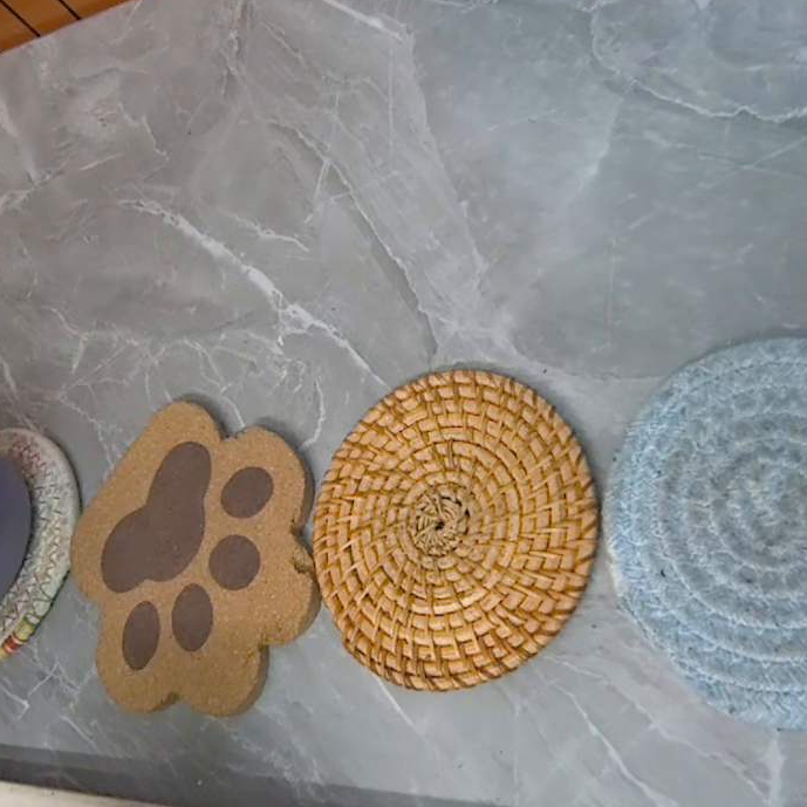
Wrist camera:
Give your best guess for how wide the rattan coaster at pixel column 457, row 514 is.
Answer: ~105 millimetres
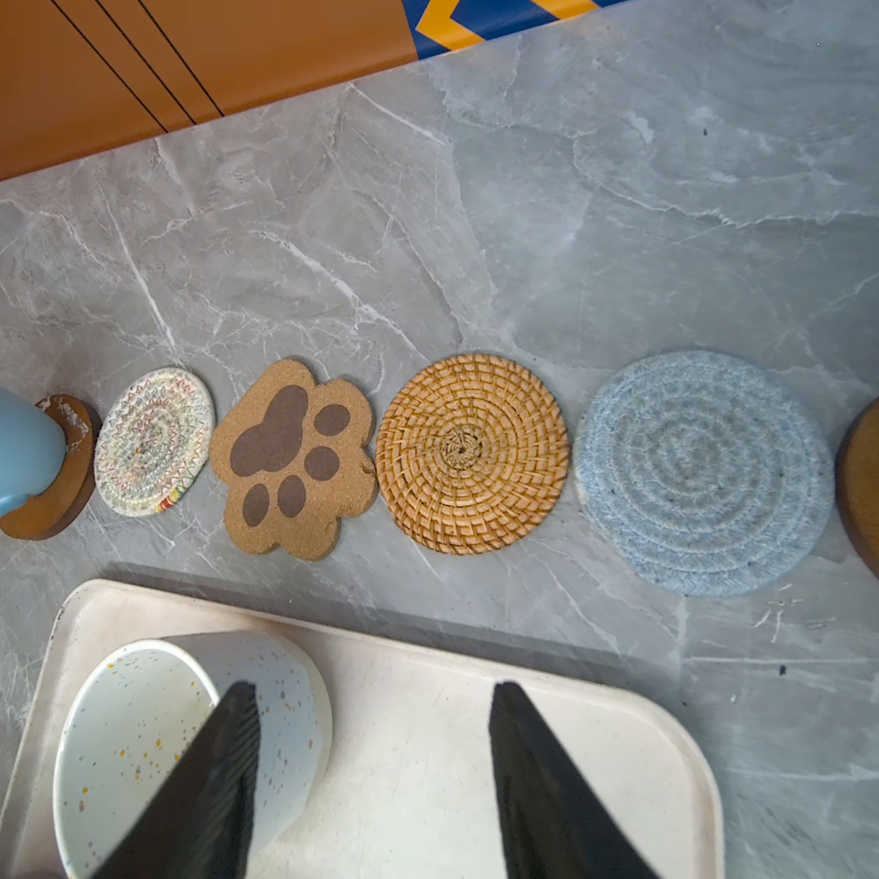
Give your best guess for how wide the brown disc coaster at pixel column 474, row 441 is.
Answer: ~106 millimetres
